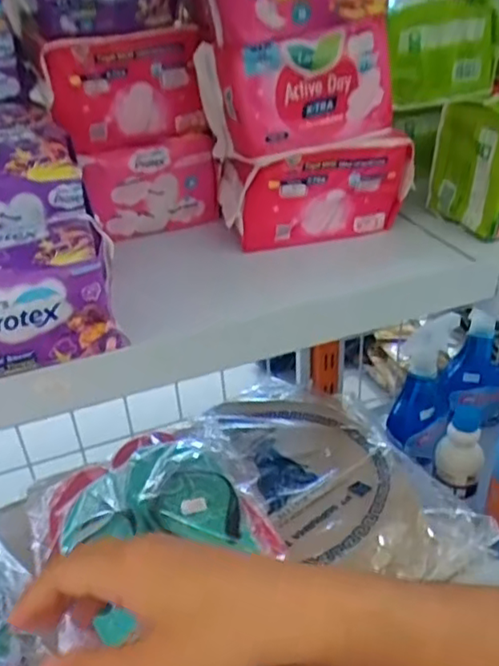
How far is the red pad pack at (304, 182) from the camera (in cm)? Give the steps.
Endpoints: (219, 207), (414, 176)
Actual size ≈ 16.7 cm
Size in pixels = √((414 - 219)² + (207 - 176)²) = 197 px
Focal length ≈ 630 px
Depth = focal length × actual size / size in pixels = 630 × 16.7 / 197 = 53.4 cm
